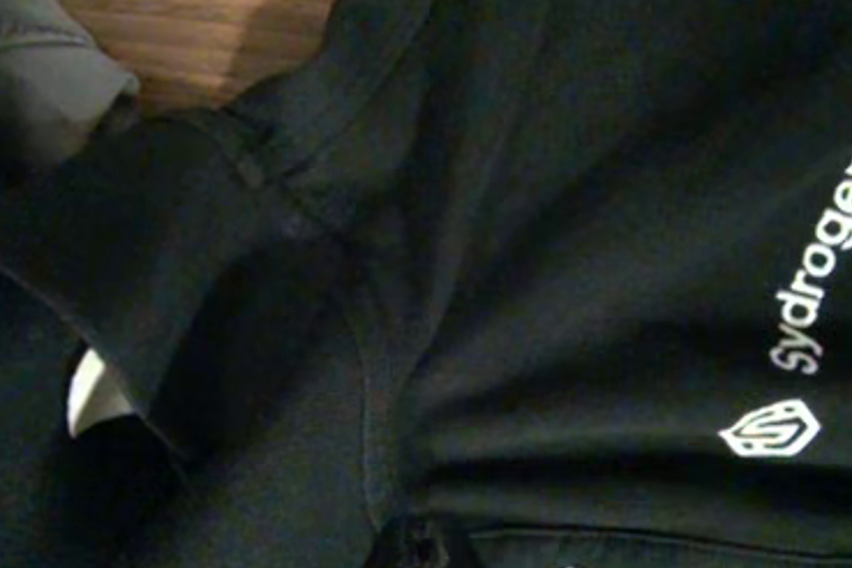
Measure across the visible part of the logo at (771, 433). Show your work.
True size ≈ 2.0 cm
Edges: (733, 448), (815, 417)
Size in the image = √((815 − 733)² + (448 − 417)²) = 88 px
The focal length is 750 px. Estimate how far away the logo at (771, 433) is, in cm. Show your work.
Distance = focal length × true size ÷ size in the image = 750 × 2.0 ÷ 88 = 17.0 cm
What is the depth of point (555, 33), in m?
0.173
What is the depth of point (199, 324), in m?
0.146
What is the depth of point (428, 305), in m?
0.170
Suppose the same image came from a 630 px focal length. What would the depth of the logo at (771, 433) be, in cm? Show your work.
Distance = focal length × true size ÷ size in the image = 630 × 2.0 ÷ 88 = 14.3 cm
